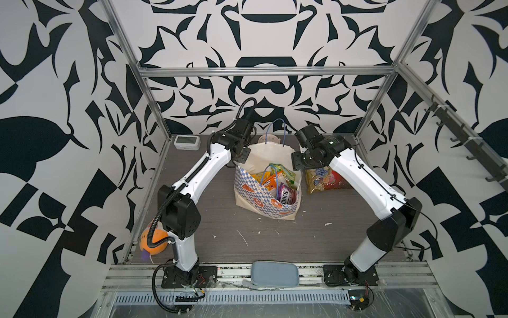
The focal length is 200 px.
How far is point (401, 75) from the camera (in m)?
0.88
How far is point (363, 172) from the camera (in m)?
0.49
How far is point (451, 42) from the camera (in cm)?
69.1
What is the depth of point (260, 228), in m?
0.88
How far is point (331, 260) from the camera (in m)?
0.79
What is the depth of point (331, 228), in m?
0.88
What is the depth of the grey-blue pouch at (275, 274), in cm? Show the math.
Physical span ≈ 18.3 cm
Edge pixels: (250, 274), (300, 274)
Span in pixels = 300 - 250 = 50 px
Distance from the camera = focal length * physical span / span in pixels = 200 * 18.3 / 50 = 73.2 cm
